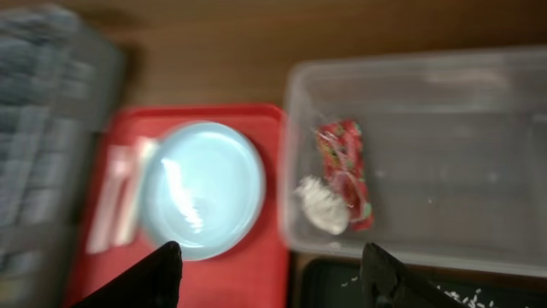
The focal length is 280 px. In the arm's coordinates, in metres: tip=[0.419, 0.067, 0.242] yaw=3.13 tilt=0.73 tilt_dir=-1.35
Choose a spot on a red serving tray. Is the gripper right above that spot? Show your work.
Red serving tray: at (238, 281)
Going straight down, the gripper lands at: (307, 241)
Error right in the image ≈ -0.094 m
Error up in the image ≈ -0.051 m
Image right, in the arm's axes = (cos(yaw), sin(yaw)) = (cos(3.13), sin(3.13)) = (-1.000, 0.012)
Image up, in the arm's axes = (-sin(yaw), cos(yaw)) = (-0.012, -1.000)
Move = error right · image right + error up · image up = -0.094 · (-1.000, 0.012) + (-0.051) · (-0.012, -1.000) = (0.095, 0.050) m
New position = tip + move = (0.419, 0.067) + (0.095, 0.050) = (0.514, 0.117) m
Distance to move = √(0.095² + 0.050²) = 0.107 m
Lined up (within 0.02 m)? 0.107 ≥ 0.02, so no
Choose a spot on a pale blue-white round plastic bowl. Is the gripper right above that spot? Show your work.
Pale blue-white round plastic bowl: at (203, 180)
Going straight down, the gripper lands at: (307, 241)
Error right in the image ≈ -0.149 m
Error up in the image ≈ 0.075 m
Image right, in the arm's axes = (cos(yaw), sin(yaw)) = (cos(3.13), sin(3.13)) = (-1.000, 0.012)
Image up, in the arm's axes = (-sin(yaw), cos(yaw)) = (-0.012, -1.000)
Move = error right · image right + error up · image up = -0.149 · (-1.000, 0.012) + 0.075 · (-0.012, -1.000) = (0.148, -0.077) m
New position = tip + move = (0.419, 0.067) + (0.148, -0.077) = (0.567, -0.010) m
Distance to move = √(0.148² + (-0.077)²) = 0.167 m
Lined up (within 0.02 m)? 0.167 ≥ 0.02, so no
